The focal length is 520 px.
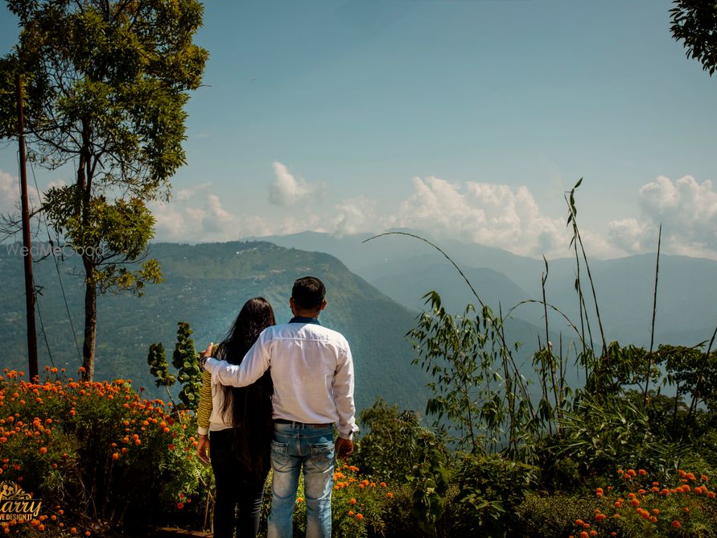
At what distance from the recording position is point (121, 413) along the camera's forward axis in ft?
14.3

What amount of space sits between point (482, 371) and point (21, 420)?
452 centimetres

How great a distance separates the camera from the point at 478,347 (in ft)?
18.7

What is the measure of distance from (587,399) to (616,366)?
1.60m

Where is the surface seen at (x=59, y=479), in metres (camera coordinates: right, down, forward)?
(-2.26, 1.59, 3.82)

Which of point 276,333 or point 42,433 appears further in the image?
point 42,433

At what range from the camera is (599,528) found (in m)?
3.21

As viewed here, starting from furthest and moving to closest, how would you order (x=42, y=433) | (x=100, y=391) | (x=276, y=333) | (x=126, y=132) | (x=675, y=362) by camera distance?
(x=675, y=362) → (x=126, y=132) → (x=100, y=391) → (x=42, y=433) → (x=276, y=333)

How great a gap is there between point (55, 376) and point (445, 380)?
14.1ft

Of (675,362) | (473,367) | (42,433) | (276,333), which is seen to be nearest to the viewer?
(276,333)

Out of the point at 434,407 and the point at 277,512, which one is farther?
the point at 434,407

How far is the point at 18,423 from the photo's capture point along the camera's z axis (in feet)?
13.5

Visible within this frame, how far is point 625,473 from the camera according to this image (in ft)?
11.8

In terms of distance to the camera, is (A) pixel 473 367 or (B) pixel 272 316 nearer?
(B) pixel 272 316

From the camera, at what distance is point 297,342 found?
2921 millimetres

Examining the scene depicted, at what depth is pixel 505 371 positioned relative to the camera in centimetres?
474

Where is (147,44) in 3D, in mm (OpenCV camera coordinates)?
(-4885, -5185, 11794)

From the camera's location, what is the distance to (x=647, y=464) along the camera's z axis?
3.99m

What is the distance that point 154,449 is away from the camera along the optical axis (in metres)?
4.21

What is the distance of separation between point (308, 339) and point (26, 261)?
8.66 metres

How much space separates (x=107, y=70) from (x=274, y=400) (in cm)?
1098

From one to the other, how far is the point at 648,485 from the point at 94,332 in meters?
10.4

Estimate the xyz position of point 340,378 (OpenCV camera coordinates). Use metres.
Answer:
(-0.10, 0.64, 2.98)
